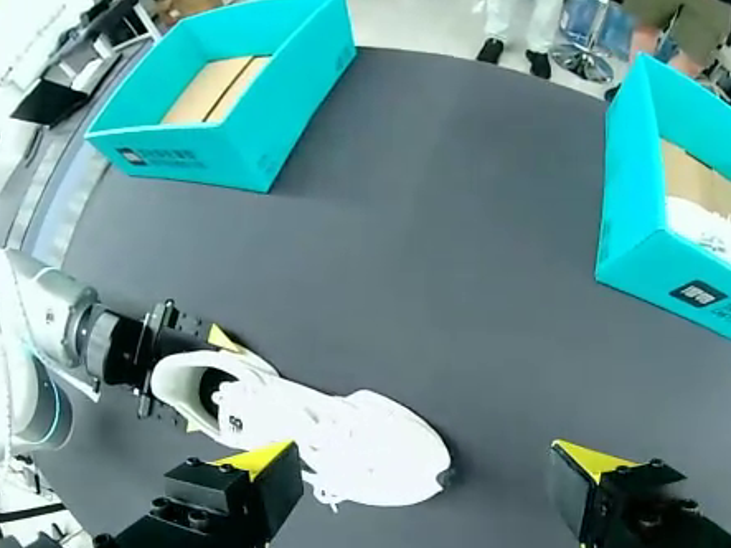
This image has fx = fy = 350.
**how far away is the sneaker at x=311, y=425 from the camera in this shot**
254 mm

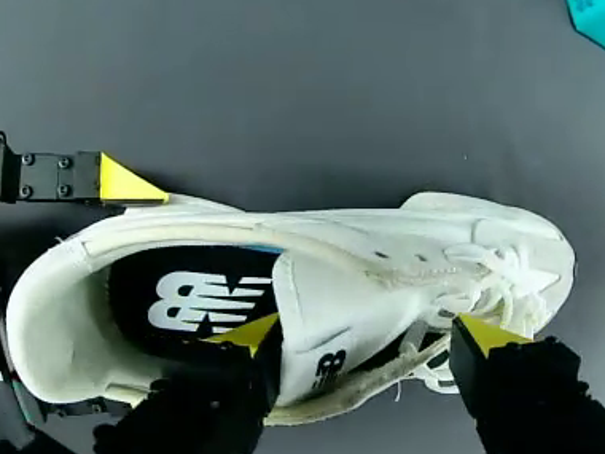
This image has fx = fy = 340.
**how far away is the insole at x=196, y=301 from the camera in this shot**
148 mm

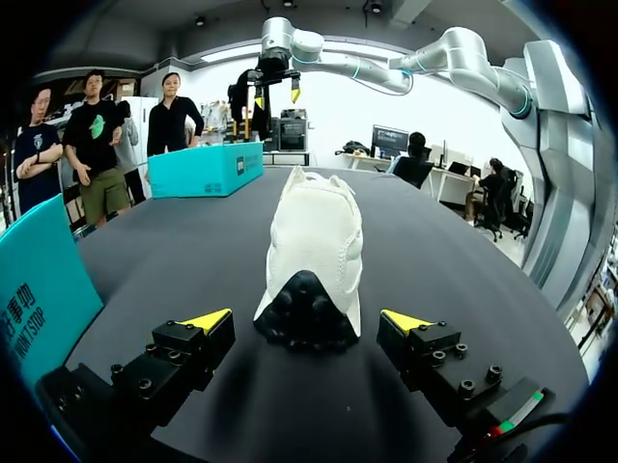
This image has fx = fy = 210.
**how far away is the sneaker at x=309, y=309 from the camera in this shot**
116 mm

